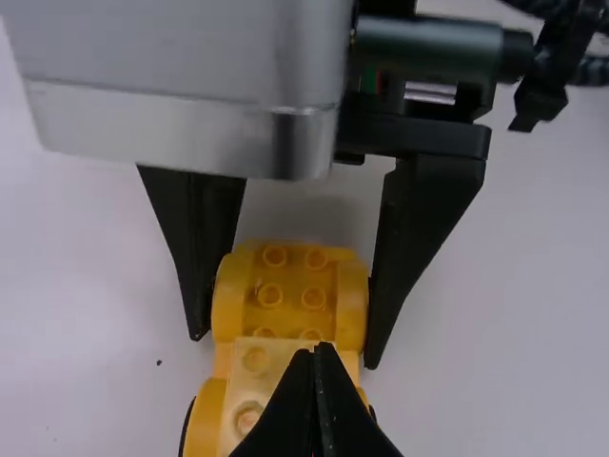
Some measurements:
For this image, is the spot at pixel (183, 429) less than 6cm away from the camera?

no

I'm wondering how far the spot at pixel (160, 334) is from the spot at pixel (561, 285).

18.0cm

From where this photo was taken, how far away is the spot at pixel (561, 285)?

17.1cm

